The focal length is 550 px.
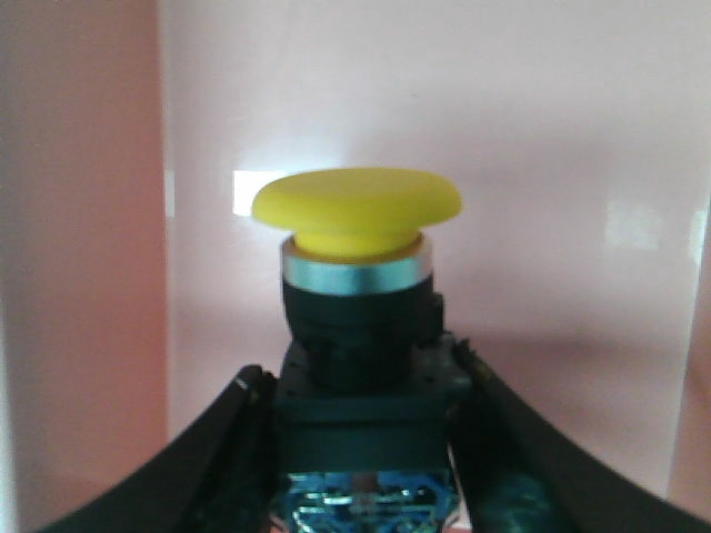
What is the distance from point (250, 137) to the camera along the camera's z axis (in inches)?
9.07

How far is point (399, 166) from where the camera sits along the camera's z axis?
23.0 centimetres

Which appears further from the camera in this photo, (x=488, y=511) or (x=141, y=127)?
(x=141, y=127)

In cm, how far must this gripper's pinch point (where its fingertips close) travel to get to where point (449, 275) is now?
12.7

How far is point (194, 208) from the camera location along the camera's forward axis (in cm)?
23.4

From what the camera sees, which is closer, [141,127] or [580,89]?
[141,127]

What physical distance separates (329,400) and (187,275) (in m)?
0.158

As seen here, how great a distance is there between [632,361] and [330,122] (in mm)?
166

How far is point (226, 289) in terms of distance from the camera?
0.239 metres

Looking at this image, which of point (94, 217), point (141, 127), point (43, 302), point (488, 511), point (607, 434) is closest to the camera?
point (488, 511)

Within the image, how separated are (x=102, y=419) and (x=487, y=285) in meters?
0.157

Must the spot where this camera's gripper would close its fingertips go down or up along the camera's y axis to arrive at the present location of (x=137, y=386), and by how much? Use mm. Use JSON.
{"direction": "down", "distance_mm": 19}

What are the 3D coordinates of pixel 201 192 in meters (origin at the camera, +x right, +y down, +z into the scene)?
(-0.064, -0.026, 0.233)

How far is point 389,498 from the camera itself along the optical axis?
0.340 feet

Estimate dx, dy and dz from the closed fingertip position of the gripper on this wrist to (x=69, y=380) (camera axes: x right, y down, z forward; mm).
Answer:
(-90, 7, 53)

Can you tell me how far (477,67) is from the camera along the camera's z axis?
0.223 meters

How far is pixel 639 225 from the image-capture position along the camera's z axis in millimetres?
230

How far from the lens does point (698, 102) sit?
0.222 metres

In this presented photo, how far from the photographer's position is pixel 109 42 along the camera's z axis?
0.177 metres

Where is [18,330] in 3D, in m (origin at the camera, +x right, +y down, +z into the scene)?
(-0.088, 0.020, 0.146)

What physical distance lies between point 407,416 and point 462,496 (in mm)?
19

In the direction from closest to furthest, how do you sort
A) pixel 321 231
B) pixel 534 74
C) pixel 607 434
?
pixel 321 231 < pixel 534 74 < pixel 607 434

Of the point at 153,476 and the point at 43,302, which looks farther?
the point at 43,302

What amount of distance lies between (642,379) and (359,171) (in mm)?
194

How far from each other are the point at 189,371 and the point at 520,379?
0.147m

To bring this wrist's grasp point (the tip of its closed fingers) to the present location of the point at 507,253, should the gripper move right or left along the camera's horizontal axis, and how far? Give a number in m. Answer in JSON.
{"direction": "right", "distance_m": 0.063}

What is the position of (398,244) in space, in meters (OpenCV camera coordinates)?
(0.008, -0.002, 0.097)
